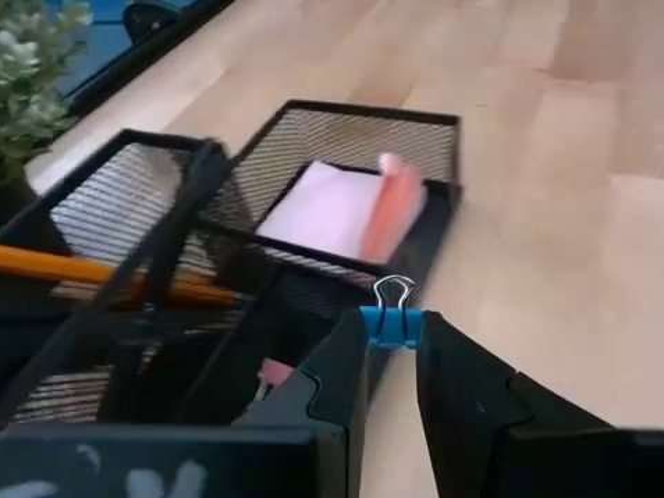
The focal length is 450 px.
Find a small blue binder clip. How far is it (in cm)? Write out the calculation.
Location: (391, 322)
Edges: (361, 312), (422, 312)
Size in the image = 422 - 361 = 61 px
Actual size ≈ 1.4 cm
Depth = focal length · actual size / size in the image = 450 · 1.4 / 61 = 10.3 cm
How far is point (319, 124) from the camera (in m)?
0.262
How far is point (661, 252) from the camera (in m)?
0.214
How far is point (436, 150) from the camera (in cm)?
23.5
